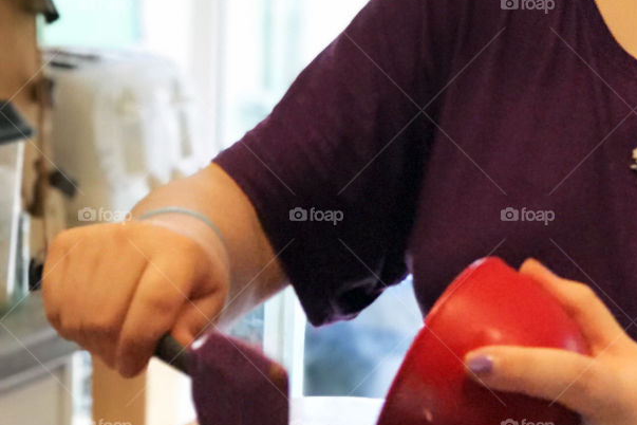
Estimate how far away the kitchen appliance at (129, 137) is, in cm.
201.4
